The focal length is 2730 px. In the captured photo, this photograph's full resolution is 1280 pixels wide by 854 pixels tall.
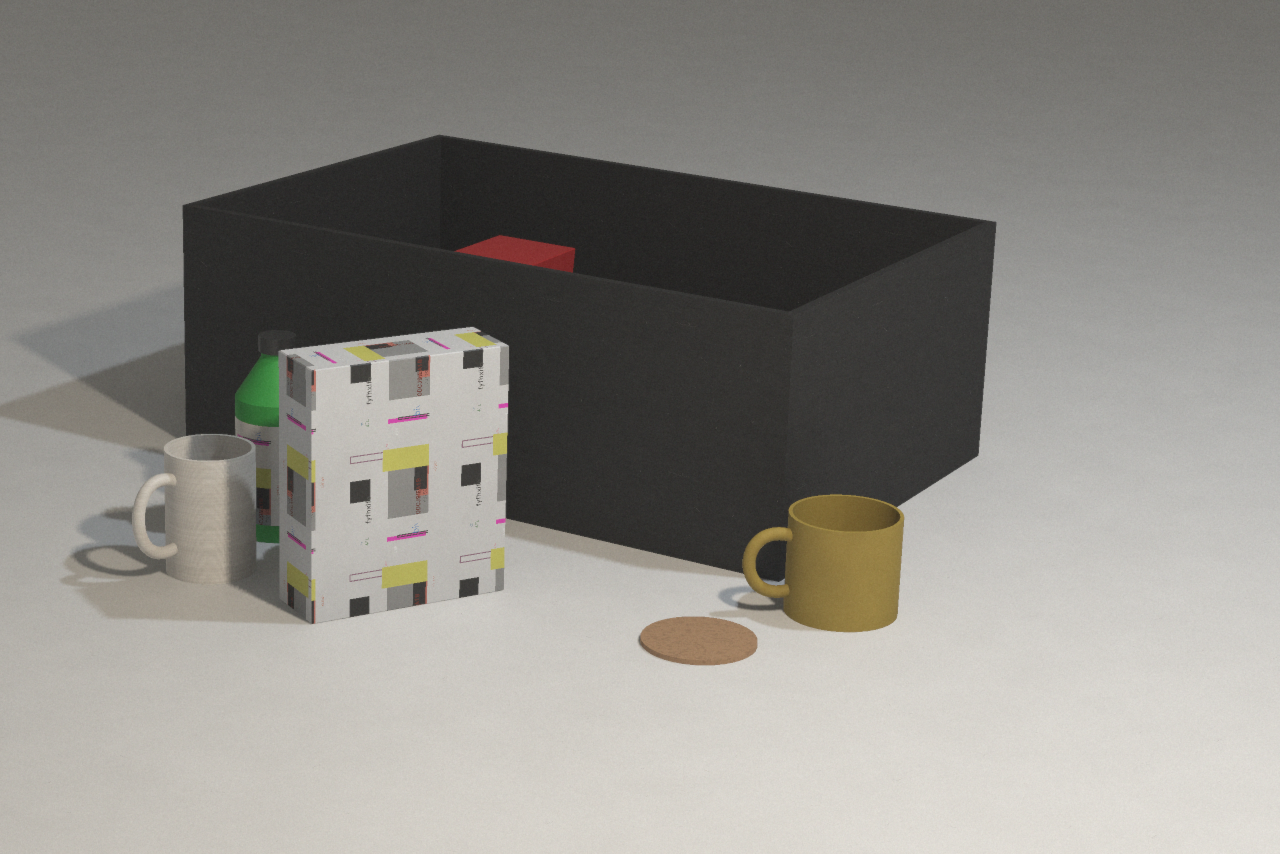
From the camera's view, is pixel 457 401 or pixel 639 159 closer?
pixel 457 401

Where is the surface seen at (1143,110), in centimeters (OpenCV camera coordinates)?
(77.1, -48.5, 418.5)

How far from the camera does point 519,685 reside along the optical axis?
6.424 feet

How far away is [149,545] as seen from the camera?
82.92 inches

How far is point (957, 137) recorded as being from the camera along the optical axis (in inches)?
154.74

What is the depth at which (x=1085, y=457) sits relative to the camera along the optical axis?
2516mm

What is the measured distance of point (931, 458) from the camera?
94.91 inches

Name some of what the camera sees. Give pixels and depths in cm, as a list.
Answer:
- box (392,472): 205.4 cm

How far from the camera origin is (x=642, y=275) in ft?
8.64

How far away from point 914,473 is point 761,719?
0.52 meters

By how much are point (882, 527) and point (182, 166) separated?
168.5 centimetres

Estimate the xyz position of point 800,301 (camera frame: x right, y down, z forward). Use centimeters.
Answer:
(15.0, -11.7, 255.4)

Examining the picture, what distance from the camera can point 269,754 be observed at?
6.005 ft

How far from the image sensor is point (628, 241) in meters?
2.63

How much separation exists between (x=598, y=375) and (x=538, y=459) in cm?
9.9

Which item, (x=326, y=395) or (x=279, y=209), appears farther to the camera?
(x=279, y=209)

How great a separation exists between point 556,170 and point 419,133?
119.7 centimetres

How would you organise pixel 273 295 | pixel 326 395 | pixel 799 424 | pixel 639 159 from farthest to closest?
pixel 639 159, pixel 273 295, pixel 799 424, pixel 326 395
